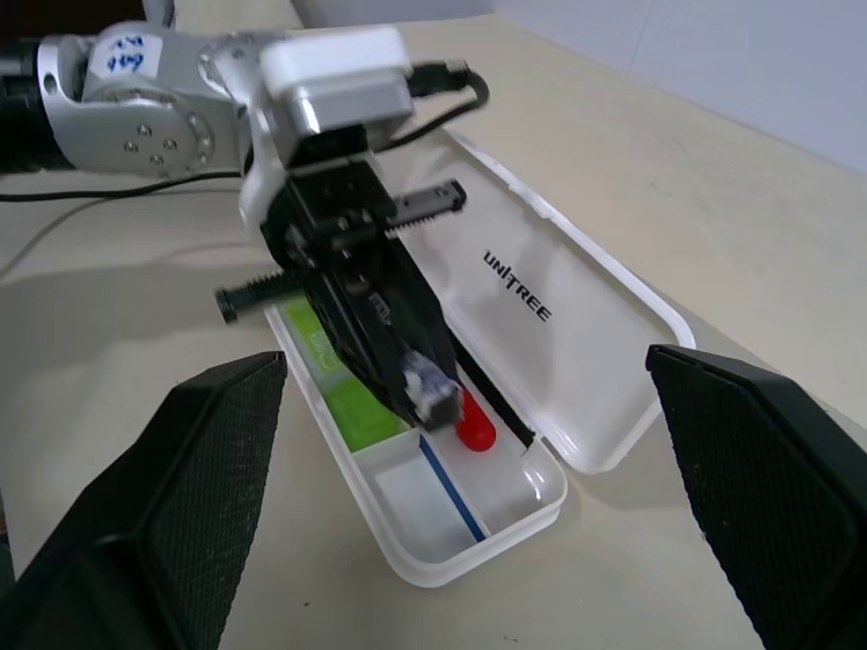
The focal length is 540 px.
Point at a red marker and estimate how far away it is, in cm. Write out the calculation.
Position in the image: (477, 432)
Endpoints: (457, 432), (483, 413)
Size in the image = sqrt((483 - 457)^2 + (432 - 413)^2) = 32 px
True size: about 1.6 cm
Distance from the camera = focal length * true size / size in the image = 540 * 1.6 / 32 = 27.0 cm
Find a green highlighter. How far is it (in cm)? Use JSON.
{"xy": [366, 423], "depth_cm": 25.1}
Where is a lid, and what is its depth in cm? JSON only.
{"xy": [552, 317], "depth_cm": 25.0}
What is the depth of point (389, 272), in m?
0.208
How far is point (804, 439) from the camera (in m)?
0.064
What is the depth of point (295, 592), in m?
0.205
